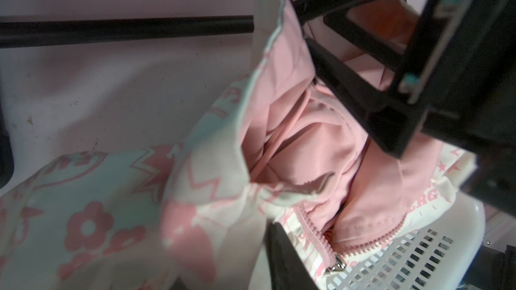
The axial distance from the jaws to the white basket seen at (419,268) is 6.3 centimetres.
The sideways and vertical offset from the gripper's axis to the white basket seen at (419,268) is 20.2 centimetres to the right and 14.8 centimetres down.
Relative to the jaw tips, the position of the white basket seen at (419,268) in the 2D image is lower.
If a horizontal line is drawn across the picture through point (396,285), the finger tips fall above it.
